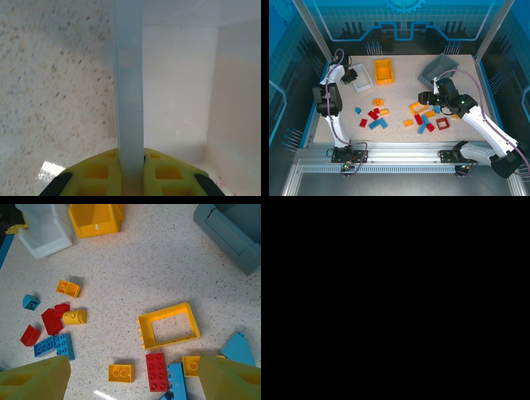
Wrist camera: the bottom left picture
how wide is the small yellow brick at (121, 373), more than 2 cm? yep
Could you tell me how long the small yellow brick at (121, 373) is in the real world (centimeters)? about 5.1 cm
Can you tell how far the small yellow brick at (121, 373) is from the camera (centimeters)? about 30.1 cm
